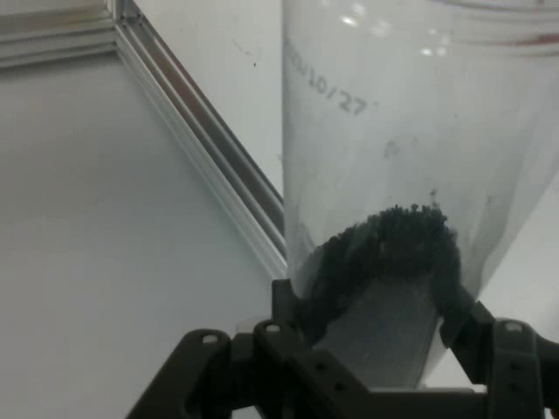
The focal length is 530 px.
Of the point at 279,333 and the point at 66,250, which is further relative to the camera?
the point at 66,250

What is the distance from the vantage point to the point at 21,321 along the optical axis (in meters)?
0.604

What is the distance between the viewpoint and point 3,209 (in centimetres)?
69.5

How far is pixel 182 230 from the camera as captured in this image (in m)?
0.736

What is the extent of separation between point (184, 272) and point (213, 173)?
0.511ft

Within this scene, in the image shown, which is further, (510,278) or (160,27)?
(160,27)

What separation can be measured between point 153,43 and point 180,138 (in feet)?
0.642

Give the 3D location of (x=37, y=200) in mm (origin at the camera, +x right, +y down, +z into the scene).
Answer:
(-325, -12, 716)

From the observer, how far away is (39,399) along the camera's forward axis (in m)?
0.555

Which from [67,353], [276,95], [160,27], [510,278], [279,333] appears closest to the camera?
[279,333]

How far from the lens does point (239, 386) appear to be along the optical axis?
0.134m

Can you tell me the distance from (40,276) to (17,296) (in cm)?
3.5

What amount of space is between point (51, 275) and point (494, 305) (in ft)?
1.677

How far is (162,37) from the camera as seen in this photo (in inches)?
27.56

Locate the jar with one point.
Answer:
[410,174]

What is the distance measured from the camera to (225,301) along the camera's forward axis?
680 mm

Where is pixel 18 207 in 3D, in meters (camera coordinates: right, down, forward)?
(-0.344, -0.002, 0.702)

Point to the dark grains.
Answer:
[393,243]

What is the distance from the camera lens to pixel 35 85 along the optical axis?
862mm
